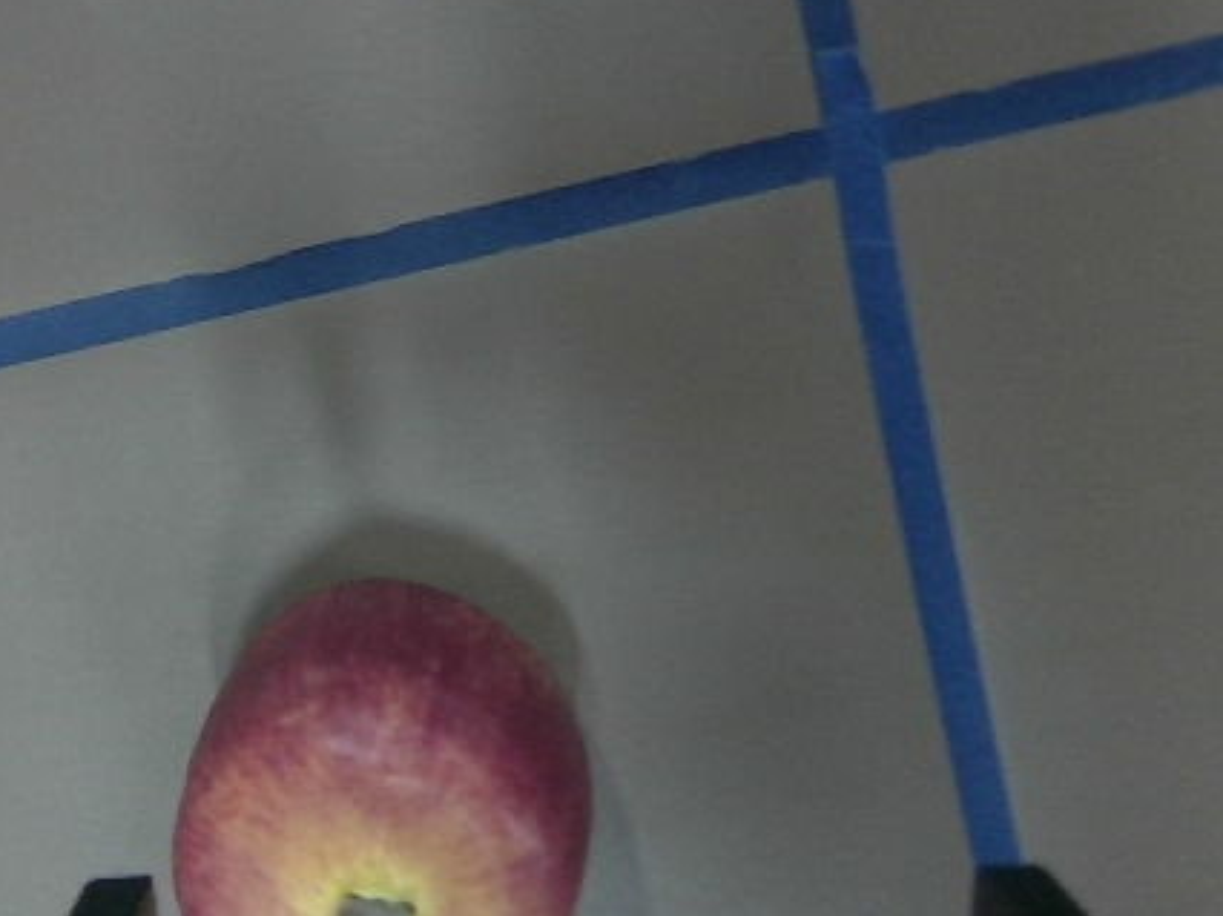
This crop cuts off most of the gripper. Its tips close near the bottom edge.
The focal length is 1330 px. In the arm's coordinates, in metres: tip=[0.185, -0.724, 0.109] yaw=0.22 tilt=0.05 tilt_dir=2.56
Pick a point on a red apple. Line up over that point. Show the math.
Red apple: at (383, 819)
Where the gripper would land: (542, 740)
Error right in the image ≈ -0.026 m
Error up in the image ≈ -0.010 m
Image right, in the arm's axes = (cos(yaw), sin(yaw)) = (cos(0.22), sin(0.22)) = (0.976, 0.218)
Image up, in the arm's axes = (-sin(yaw), cos(yaw)) = (-0.218, 0.976)
Move = error right * image right + error up * image up = -0.026 * (0.976, 0.218) + (-0.010) * (-0.218, 0.976) = (-0.023, -0.015) m
Target = tip + move = (0.185, -0.724) + (-0.023, -0.015) = (0.162, -0.739) m
Distance to move = sqrt((-0.023)^2 + (-0.015)^2) = 0.027 m
Already lined up (within 0.02 m)? 0.027 >= 0.02, so no
